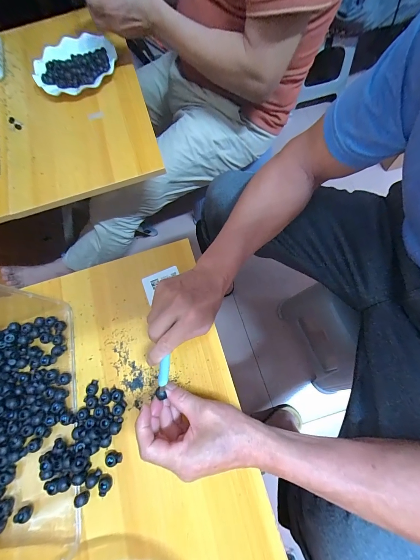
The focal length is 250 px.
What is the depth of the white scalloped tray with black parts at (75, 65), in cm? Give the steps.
Endpoints: (32, 64), (115, 64)
Actual size: about 18.0 cm
Size in the image = 115 - 32 = 83 px
Depth = focal length * actual size / size in the image = 250 * 18.0 / 83 = 54.2 cm
